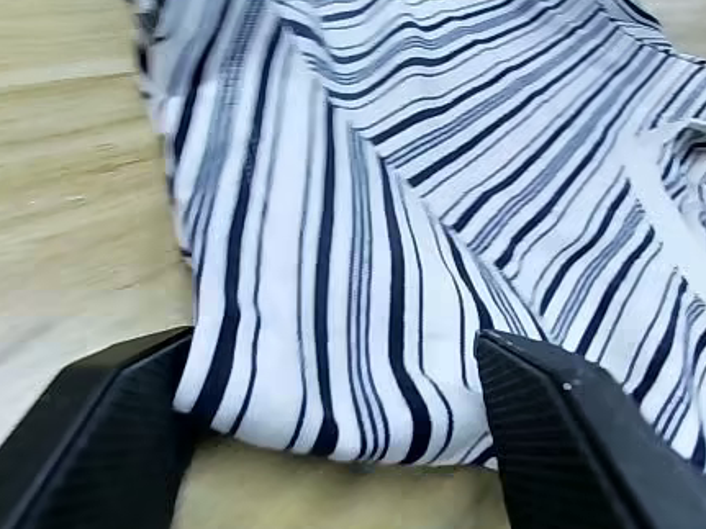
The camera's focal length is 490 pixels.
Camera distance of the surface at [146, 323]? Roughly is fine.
Approx. 10 cm
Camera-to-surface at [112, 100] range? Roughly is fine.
Approx. 12 cm
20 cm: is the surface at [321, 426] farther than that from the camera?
No
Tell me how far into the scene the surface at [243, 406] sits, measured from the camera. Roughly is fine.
Approx. 8 cm
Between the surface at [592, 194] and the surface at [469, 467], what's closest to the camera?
The surface at [469, 467]
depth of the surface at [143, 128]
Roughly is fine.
Approx. 12 cm
